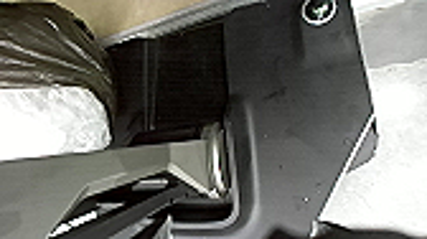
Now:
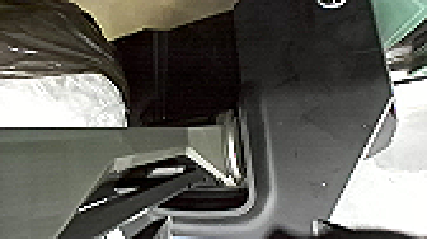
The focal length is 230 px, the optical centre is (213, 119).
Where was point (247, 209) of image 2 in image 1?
[231, 222]
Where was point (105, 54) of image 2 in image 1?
[94, 63]
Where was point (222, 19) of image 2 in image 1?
[212, 30]
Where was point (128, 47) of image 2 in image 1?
[119, 54]
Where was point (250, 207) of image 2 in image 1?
[234, 219]
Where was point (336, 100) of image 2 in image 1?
[320, 115]
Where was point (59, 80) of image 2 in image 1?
[43, 91]
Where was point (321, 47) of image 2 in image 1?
[307, 62]
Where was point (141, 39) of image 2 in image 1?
[132, 47]
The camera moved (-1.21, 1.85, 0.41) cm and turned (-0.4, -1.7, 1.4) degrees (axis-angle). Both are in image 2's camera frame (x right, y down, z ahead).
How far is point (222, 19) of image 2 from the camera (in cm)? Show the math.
Same point in image 1: (212, 30)
Lens distortion: small
Without the rotation = (212, 30) rotated by (0.4, 1.7, -1.4) degrees = (217, 28)
Shift in y = 28 − 19 = 9 px, too small to triangulate
Depth ≈ 49.6 cm
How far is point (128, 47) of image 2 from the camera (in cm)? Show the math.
Same point in image 1: (119, 54)
Lens distortion: small
Without the rotation = (119, 54) rotated by (0.4, 1.7, -1.4) degrees = (125, 55)
Shift in y = 55 − 47 = 8 px, too small to triangulate
Depth ≈ 57.1 cm
